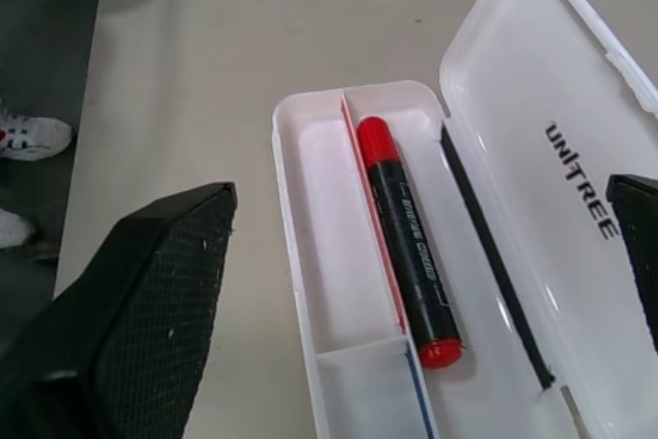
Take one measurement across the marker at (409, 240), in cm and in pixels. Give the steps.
True span ≈ 1.7 cm
Edges: (388, 247), (425, 236)
Span in the image = √((425 − 388)² + (247 − 236)²) = 39 px
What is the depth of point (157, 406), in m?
0.07
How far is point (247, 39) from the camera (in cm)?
34.1
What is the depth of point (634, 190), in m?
0.10
